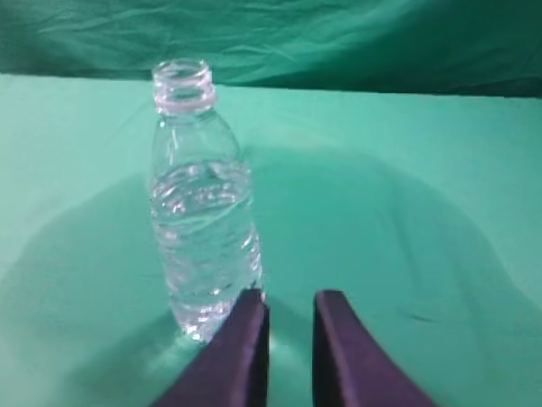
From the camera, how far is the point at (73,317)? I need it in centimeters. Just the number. 39
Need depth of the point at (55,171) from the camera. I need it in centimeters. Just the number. 55
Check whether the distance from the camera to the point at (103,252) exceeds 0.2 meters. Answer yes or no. Yes.
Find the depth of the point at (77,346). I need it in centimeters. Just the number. 37
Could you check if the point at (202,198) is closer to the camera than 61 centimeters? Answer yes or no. Yes.
